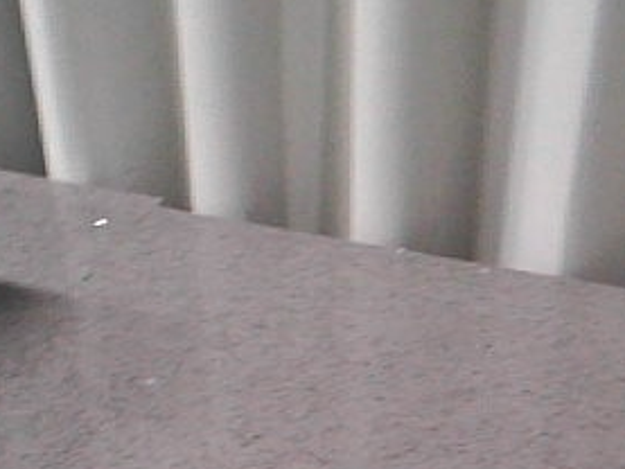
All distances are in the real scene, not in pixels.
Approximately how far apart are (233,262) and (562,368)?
0.230 metres

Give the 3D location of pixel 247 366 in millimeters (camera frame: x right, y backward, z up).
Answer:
(-38, -638, -77)

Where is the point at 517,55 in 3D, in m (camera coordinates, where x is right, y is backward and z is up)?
(0.126, -0.685, 0.109)

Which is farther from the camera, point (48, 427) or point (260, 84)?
point (260, 84)

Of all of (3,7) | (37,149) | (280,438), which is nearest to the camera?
(280,438)

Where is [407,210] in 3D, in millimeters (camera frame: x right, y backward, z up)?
(64, -748, 16)

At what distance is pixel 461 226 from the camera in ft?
2.498

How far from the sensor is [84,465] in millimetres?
567

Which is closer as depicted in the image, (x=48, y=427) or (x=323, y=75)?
(x=48, y=427)

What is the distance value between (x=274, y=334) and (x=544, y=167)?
0.661ft

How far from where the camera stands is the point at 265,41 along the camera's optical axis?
0.736 metres

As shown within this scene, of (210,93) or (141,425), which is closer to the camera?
(141,425)

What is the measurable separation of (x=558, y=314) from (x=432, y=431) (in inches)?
5.46

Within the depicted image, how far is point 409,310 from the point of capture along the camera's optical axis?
26.99 inches

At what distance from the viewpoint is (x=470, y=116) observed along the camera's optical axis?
0.722 meters

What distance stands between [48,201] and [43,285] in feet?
0.376

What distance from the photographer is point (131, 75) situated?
788 millimetres

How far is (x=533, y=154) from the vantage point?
70.4 cm

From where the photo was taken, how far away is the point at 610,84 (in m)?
0.661

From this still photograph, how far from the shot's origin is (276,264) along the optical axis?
73.5 centimetres

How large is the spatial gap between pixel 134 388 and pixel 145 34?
0.895 ft

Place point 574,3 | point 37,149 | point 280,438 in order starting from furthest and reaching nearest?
point 37,149
point 574,3
point 280,438

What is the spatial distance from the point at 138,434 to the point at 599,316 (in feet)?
0.945
